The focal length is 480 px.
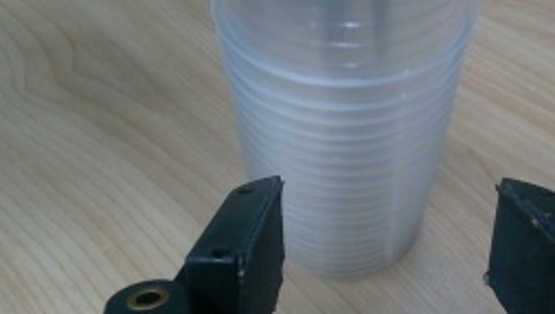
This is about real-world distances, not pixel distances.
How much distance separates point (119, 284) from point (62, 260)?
28mm

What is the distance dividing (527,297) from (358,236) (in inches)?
3.23

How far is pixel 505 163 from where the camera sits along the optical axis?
21.5 cm

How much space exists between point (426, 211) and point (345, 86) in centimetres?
10.5

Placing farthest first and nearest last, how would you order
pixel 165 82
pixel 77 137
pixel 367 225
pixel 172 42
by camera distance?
1. pixel 172 42
2. pixel 165 82
3. pixel 77 137
4. pixel 367 225

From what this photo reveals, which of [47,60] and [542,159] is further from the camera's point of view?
[47,60]

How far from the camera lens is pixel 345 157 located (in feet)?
0.432

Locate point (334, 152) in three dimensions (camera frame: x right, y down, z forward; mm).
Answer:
(16, -1, 131)

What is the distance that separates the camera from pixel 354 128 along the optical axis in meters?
0.124

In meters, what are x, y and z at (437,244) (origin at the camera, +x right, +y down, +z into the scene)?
(0.066, 0.036, 0.189)

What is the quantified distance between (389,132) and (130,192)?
0.446 feet

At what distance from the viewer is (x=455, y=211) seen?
19.9 cm

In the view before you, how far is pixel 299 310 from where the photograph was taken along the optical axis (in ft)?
0.575

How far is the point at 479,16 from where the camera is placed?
29.7cm

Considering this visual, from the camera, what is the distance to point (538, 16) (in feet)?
0.961

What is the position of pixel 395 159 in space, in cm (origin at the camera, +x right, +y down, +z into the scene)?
(3.4, 0.1, 13.5)

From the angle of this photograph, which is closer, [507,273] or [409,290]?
[507,273]

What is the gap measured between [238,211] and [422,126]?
6.6cm

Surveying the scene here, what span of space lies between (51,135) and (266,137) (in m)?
0.155

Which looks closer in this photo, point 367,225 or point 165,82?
point 367,225

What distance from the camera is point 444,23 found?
0.116 metres

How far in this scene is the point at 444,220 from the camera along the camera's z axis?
19.6 cm

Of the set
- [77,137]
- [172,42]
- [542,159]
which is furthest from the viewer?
[172,42]
